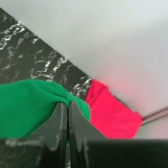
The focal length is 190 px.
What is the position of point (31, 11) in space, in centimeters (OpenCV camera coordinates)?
(-19.2, -26.5, 67.9)

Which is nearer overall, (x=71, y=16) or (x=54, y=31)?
(x=71, y=16)

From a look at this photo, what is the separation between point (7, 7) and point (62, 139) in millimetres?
759

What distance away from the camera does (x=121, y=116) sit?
2.389ft

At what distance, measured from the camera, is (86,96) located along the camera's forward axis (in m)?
0.732

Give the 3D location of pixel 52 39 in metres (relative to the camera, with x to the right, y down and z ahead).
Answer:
(-0.121, -0.172, 0.734)

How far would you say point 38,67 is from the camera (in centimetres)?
68.3

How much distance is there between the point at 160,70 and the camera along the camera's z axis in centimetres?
64.9

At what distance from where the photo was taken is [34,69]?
66.8 cm

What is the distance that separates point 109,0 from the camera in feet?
1.814

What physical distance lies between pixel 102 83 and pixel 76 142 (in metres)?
0.724

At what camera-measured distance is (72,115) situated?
0.109 m

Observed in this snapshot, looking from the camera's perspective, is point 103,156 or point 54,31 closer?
point 103,156

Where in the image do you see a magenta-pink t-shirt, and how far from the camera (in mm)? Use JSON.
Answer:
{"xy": [112, 112], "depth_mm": 720}

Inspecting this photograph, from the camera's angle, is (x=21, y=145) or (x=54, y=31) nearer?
(x=21, y=145)

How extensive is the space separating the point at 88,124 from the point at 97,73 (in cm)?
67.5

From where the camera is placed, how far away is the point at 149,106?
786 mm

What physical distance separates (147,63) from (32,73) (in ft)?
1.272
